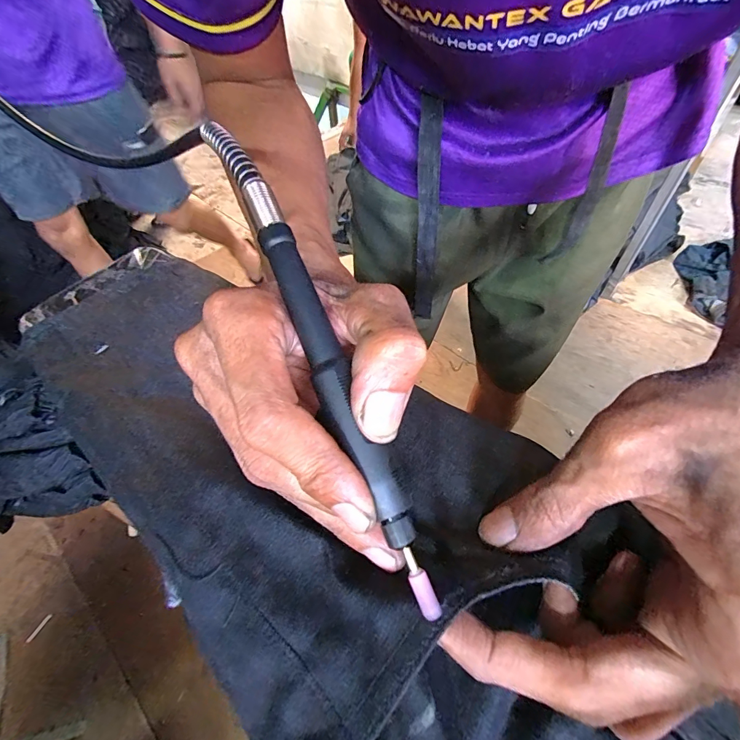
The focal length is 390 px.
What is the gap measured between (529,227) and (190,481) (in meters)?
0.452

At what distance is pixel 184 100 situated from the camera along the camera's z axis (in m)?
0.997

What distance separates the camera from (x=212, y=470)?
0.187 m

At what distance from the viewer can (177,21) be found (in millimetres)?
249

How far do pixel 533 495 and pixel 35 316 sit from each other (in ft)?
1.153

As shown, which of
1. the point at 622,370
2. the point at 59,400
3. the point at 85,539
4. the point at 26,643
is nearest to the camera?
the point at 59,400

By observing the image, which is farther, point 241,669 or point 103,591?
point 103,591

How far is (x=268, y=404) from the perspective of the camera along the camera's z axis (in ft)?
0.398

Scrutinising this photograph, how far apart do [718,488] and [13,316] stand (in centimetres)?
196.7

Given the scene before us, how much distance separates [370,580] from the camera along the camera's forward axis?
15.0 cm

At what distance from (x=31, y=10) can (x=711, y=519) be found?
1243 millimetres

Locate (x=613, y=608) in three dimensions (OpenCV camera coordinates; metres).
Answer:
(0.089, 0.087, 0.144)

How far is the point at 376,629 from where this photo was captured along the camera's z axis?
0.458 feet

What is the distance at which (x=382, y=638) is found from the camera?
0.451 ft

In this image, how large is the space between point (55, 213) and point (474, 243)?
1.179m

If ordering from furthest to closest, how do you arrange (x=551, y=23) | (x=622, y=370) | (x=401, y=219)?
1. (x=622, y=370)
2. (x=401, y=219)
3. (x=551, y=23)

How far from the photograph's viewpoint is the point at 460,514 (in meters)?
0.178

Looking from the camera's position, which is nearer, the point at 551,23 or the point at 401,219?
the point at 551,23

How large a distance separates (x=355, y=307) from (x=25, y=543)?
1428mm

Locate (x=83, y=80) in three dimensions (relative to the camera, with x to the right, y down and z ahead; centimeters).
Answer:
(-62.3, -63.1, 85.8)

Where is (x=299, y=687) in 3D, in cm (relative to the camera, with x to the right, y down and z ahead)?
(-2.5, 11.3, 14.0)

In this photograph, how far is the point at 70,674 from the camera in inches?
36.05
